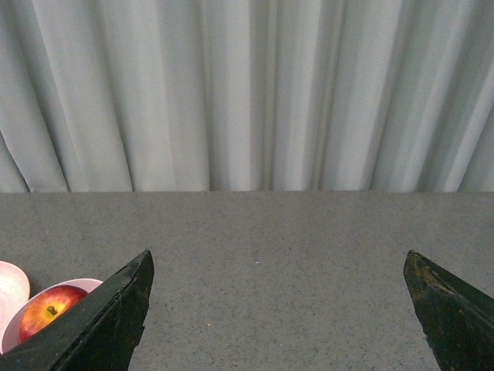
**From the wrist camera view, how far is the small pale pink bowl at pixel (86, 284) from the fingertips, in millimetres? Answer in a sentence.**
The gap between the jaw tips and the small pale pink bowl at pixel (86, 284) is about 399 mm.

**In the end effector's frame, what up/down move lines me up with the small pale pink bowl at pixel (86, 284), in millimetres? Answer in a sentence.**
The up/down move of the end effector in its own frame that lines it up with the small pale pink bowl at pixel (86, 284) is 247 mm down.

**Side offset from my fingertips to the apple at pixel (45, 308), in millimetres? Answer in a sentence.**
Lining my fingers up with the apple at pixel (45, 308) takes a sideways move of 239 mm left.

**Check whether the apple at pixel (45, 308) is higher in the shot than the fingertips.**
No.

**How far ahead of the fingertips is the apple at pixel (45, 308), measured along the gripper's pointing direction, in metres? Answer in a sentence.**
Along the gripper's pointing direction, the apple at pixel (45, 308) lies ahead of the fingertips by 0.156 m.

